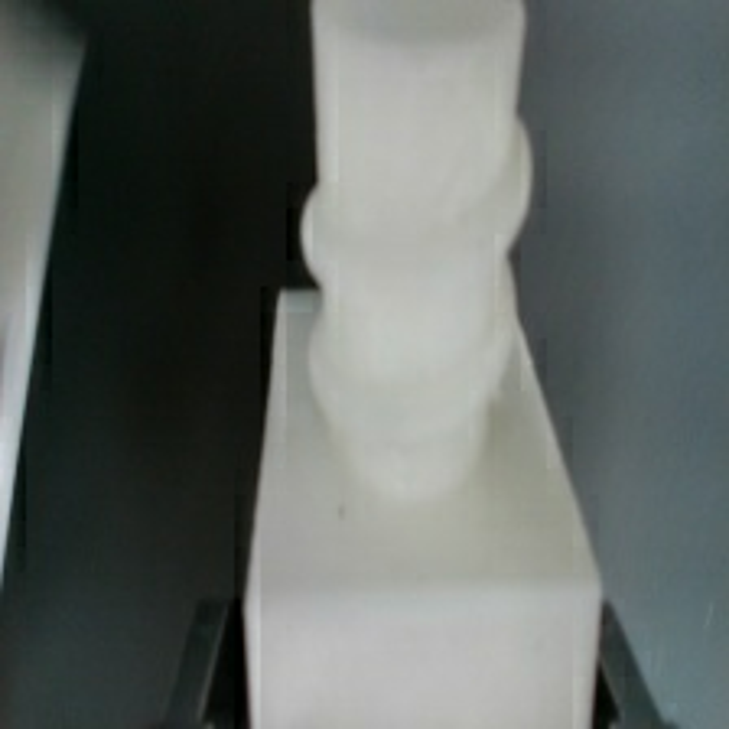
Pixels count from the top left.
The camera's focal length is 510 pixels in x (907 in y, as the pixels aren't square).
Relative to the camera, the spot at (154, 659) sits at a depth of one hundred eighteen millimetres.
